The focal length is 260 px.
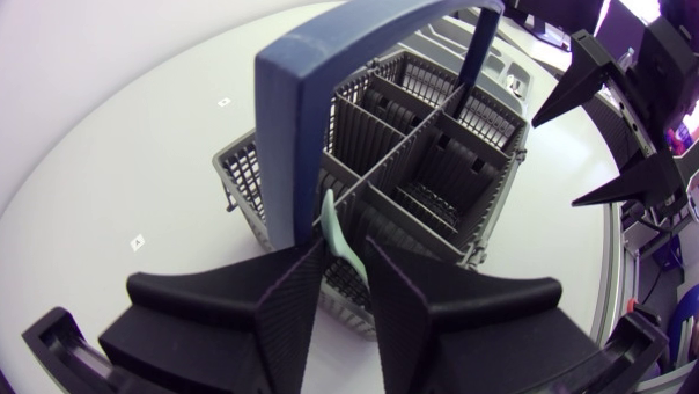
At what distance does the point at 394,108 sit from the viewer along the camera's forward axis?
0.716ft

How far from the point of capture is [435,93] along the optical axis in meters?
0.230

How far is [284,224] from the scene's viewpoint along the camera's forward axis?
0.086 metres

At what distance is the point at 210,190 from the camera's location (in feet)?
0.858

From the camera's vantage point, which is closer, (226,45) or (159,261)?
(159,261)

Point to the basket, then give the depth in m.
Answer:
(449, 162), 0.223 m

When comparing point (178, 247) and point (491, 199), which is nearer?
point (491, 199)

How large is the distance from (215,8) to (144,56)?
0.657ft

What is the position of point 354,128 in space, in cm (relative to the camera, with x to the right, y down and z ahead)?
(0.4, -5.7, 21.1)

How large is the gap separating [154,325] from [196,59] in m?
0.548

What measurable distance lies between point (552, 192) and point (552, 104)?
246 mm

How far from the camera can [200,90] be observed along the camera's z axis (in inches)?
13.88

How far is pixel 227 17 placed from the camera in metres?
0.474

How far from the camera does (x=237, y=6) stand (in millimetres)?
472

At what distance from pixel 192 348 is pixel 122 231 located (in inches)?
11.85

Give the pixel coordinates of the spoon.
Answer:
(337,230)

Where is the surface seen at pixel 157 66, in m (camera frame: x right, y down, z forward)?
(-0.407, -0.267, 0.394)

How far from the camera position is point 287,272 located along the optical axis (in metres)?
0.065

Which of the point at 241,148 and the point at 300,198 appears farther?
the point at 241,148
